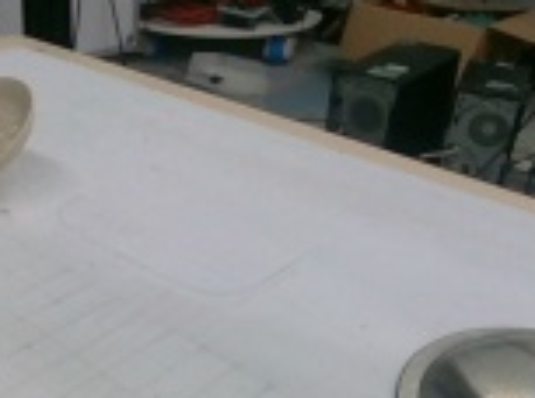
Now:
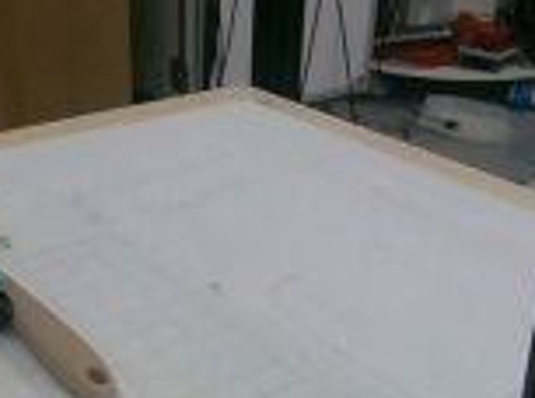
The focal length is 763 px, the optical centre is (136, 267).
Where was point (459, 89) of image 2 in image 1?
[221, 46]
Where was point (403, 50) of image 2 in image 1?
[167, 10]
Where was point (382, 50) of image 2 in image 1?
[148, 10]
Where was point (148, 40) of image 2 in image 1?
out of view
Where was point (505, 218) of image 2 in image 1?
[258, 138]
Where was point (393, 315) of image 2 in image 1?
[168, 223]
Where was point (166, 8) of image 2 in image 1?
out of view
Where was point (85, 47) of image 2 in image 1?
out of view
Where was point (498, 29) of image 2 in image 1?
out of view
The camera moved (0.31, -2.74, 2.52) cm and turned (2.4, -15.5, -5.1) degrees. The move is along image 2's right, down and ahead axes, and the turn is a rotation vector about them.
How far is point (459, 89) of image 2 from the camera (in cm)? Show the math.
Match in image 1: (221, 46)
Lens distortion: small
Corrected for the turn = (221, 46) rotated by (-2.4, 15.5, 5.1) degrees = (459, 84)
Shift in y = 84 − 89 = -5 px, too small to triangulate
Depth by eye ≈ 289.3 cm
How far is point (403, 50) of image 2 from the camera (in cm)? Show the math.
Match in image 1: (167, 10)
Lens distortion: small
Corrected for the turn = (167, 10) rotated by (-2.4, 15.5, 5.1) degrees = (402, 46)
Shift in y = 46 − 50 = -4 px, too small to triangulate
Depth by eye ≈ 293.3 cm
